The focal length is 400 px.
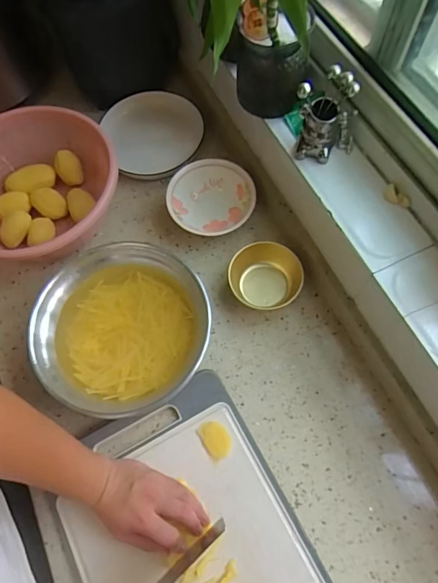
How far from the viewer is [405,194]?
0.548 m

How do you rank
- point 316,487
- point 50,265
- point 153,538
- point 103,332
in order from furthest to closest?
1. point 50,265
2. point 103,332
3. point 316,487
4. point 153,538

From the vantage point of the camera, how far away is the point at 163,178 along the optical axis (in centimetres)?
76.1

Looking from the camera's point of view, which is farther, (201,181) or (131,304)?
(201,181)

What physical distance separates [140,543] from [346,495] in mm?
279

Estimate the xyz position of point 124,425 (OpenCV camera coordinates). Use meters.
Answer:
(-0.137, 0.193, 0.584)

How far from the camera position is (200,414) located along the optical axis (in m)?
0.593

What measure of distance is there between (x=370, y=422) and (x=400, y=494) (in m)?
0.097

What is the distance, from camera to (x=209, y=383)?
1.990 feet

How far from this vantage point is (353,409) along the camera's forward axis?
595mm

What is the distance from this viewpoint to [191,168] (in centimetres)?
71.7

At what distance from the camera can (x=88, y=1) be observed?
2.294ft

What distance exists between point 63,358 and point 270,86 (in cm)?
50.0

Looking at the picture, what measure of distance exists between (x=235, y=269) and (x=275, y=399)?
0.223 metres

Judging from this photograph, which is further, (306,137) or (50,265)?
(50,265)

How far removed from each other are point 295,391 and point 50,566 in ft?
1.344

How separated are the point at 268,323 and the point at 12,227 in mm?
472

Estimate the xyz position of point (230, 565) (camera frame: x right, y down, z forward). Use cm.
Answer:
(1.5, 35.2, 51.9)

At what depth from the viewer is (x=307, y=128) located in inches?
21.78

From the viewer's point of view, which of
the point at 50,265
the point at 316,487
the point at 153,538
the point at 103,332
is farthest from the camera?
the point at 50,265

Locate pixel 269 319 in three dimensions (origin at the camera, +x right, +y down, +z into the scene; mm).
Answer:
(82, 46, 654)

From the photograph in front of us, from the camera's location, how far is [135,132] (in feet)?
2.662

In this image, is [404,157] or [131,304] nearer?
[404,157]
